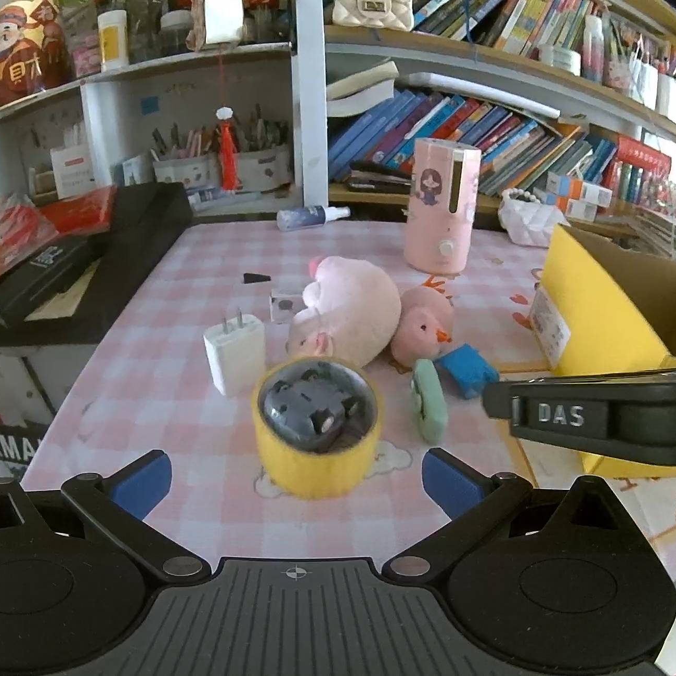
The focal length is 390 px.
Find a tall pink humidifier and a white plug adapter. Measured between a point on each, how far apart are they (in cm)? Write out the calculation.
Tall pink humidifier: pixel (441, 208), depth ~ 41.1 cm
White plug adapter: pixel (235, 352), depth ~ 28.8 cm
Gap in the image plane ~ 27.5 cm
Depth gap = 41.1 - 28.8 = 12.3 cm
Straight-line distance = sqrt(gap in the image plane**2 + depth gap**2) = sqrt(27.5**2 + 12.3**2) = 30.1 cm
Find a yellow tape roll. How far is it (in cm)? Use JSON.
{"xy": [317, 458], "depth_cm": 21.1}
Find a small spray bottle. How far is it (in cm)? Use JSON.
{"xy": [310, 216], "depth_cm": 57.4}
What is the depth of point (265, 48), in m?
0.486
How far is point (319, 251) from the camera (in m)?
0.518
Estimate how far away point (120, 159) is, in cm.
69.4
